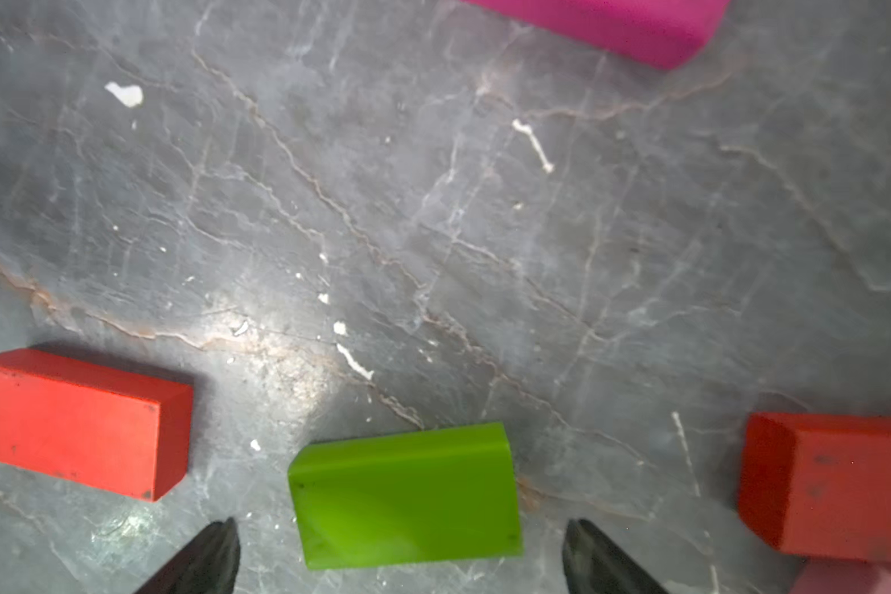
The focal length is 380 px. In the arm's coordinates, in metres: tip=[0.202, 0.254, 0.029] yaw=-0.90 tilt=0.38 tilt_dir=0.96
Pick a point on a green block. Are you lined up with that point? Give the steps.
Green block: pixel (414, 497)
Going straight down, the gripper lands at: (405, 525)
Offset right in the image ≈ 0.002 m
Offset up in the image ≈ 0.007 m
Image right, in the arm's axes = (cos(yaw), sin(yaw)) = (cos(-0.90), sin(-0.90)) = (0.622, -0.783)
Image up, in the arm's axes = (-sin(yaw), cos(yaw)) = (0.783, 0.622)
Move = offset right * image right + offset up * image up = 0.002 * (0.622, -0.783) + 0.007 * (0.783, 0.622) = (0.007, 0.003) m
Goal = tip + move = (0.202, 0.254) + (0.007, 0.003) = (0.209, 0.257) m
Length of the move = sqrt(0.007^2 + 0.003^2) = 0.008 m
Lined up (within 0.02 m)? 0.008 < 0.02, so yes
